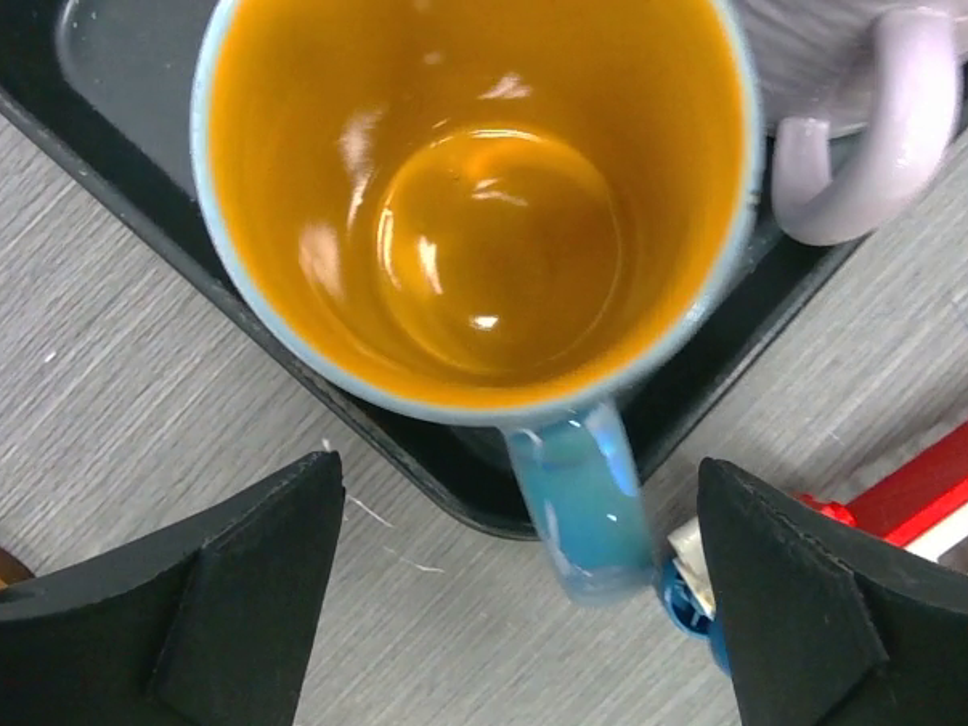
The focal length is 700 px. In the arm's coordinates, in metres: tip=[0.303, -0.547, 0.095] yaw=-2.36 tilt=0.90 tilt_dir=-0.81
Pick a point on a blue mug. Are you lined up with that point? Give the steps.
Blue mug: pixel (508, 273)
Where the gripper would land if it went straight down: (518, 473)
Offset right in the picture ≈ -0.002 m
Offset up in the picture ≈ 0.052 m
Picture right, in the arm's axes = (cos(yaw), sin(yaw)) = (cos(-2.36), sin(-2.36)) = (-0.710, -0.704)
Picture up, in the arm's axes = (-sin(yaw), cos(yaw)) = (0.704, -0.710)
Move = offset right × picture right + offset up × picture up = -0.002 × (-0.710, -0.704) + 0.052 × (0.704, -0.710) = (0.038, -0.036) m
New position = tip + move = (0.303, -0.547) + (0.038, -0.036) = (0.341, -0.583) m
Length of the move = √(0.038² + (-0.036)²) = 0.052 m
Lined up (within 0.02 m)? 0.052 ≥ 0.02, so no
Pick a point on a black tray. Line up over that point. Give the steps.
Black tray: pixel (77, 65)
Where the gripper would land if it went straight down: (518, 473)
Offset right in the picture ≈ -0.136 m
Offset up in the picture ≈ 0.119 m
Picture right, in the arm's axes = (cos(yaw), sin(yaw)) = (cos(-2.36), sin(-2.36)) = (-0.710, -0.704)
Picture up, in the arm's axes = (-sin(yaw), cos(yaw)) = (0.704, -0.710)
Move = offset right × picture right + offset up × picture up = -0.136 × (-0.710, -0.704) + 0.119 × (0.704, -0.710) = (0.180, 0.011) m
New position = tip + move = (0.303, -0.547) + (0.180, 0.011) = (0.483, -0.536) m
Length of the move = √(0.180² + 0.011²) = 0.180 m
Lined up before moving (within 0.02 m)? 0.180 ≥ 0.02, so no
